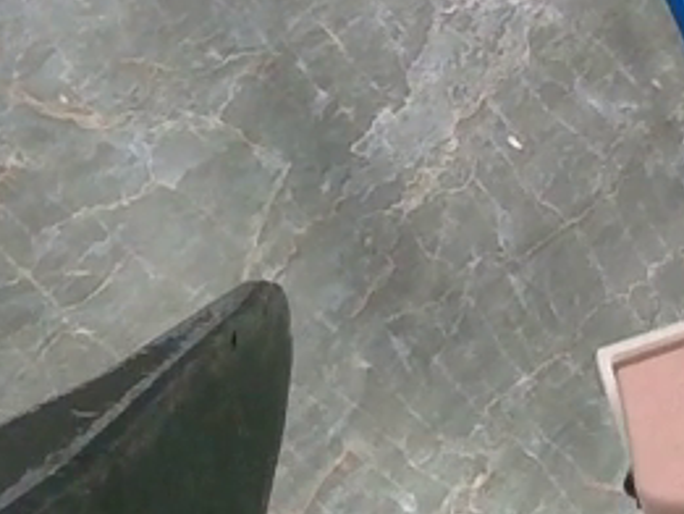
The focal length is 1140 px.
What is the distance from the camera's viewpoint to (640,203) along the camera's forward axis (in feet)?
1.284

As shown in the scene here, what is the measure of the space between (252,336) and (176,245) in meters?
0.183

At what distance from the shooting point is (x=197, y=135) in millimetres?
322

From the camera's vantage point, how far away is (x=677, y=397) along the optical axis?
0.152 meters

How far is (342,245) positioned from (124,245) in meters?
0.062

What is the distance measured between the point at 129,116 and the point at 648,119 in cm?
18.7

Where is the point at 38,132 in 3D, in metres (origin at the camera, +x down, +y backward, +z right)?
(-0.032, -0.303, -0.074)

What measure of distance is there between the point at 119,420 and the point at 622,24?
33.5 centimetres

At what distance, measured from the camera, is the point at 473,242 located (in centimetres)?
35.7

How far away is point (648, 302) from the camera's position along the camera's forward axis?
386 millimetres

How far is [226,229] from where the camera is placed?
1.054ft

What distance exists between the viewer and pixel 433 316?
0.346 meters

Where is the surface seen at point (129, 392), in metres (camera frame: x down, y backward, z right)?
(0.012, -0.112, -0.019)

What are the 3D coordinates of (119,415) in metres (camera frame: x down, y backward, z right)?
(0.013, -0.105, -0.018)

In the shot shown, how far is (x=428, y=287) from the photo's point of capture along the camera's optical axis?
0.347 m

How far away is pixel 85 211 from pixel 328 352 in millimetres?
76

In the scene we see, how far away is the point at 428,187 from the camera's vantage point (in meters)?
0.353

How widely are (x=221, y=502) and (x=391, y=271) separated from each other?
0.219m
